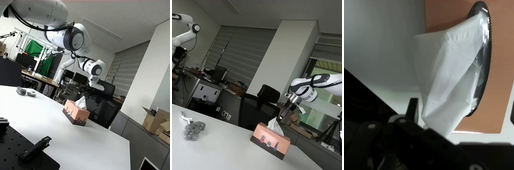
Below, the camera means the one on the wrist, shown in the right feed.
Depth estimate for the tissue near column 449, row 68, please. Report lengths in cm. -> The tissue near column 449, row 68 sits about 18.3 cm away.
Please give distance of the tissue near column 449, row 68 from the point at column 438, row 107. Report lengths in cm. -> Just about 4.5 cm.
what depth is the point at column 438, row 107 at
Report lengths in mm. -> Roughly 190 mm.
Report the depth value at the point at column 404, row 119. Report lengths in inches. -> Approximately 4.6 in.
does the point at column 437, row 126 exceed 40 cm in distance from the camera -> no
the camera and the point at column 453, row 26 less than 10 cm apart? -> no
